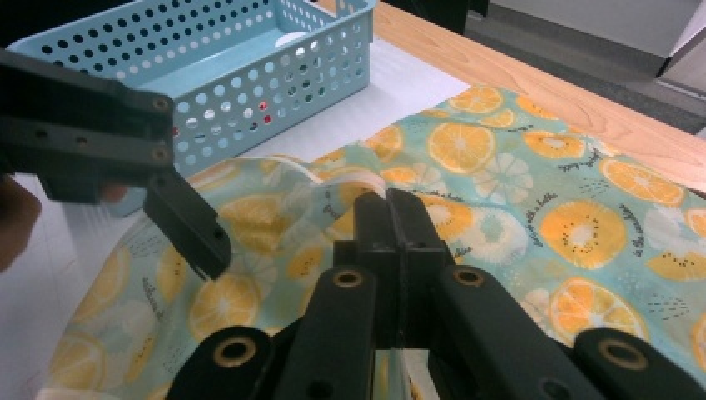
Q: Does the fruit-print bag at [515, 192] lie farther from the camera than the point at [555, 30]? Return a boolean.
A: false
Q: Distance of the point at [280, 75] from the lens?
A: 303 millimetres
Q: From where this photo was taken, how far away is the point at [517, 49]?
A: 1560 millimetres
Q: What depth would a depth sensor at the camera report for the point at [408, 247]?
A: 79 millimetres
